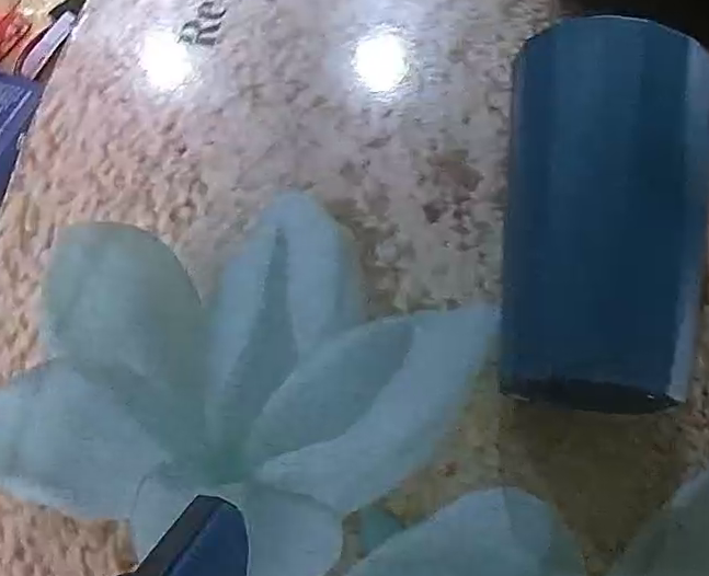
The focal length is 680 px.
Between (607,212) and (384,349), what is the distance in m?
0.089

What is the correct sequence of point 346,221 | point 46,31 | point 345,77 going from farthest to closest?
1. point 46,31
2. point 345,77
3. point 346,221

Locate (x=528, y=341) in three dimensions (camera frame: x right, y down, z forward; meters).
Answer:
(0.046, 0.014, 0.176)

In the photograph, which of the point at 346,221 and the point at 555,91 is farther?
the point at 346,221

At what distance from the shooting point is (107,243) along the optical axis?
0.250m

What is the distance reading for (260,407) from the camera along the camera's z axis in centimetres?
22.2

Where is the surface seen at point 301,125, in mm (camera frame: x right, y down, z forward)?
(-23, -64, 264)

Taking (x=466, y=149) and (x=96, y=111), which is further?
(x=96, y=111)

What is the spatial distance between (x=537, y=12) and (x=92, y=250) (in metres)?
0.216

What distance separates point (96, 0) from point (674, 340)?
0.307m

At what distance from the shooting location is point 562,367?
169mm

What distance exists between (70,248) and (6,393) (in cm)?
6.1

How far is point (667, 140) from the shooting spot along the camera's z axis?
0.583 ft

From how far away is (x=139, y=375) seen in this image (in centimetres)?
22.9

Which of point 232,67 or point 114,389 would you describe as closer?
point 114,389

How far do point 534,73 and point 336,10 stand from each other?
12.5 centimetres

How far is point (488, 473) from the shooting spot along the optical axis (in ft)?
0.681

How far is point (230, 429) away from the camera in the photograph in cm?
22.0

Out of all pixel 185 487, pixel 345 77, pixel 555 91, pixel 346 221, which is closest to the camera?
pixel 555 91

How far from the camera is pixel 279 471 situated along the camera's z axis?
0.213 metres

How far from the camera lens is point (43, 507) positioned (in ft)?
0.700

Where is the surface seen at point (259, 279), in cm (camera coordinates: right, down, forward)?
(-3.4, -0.3, 23.9)

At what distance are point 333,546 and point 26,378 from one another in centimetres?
13.0
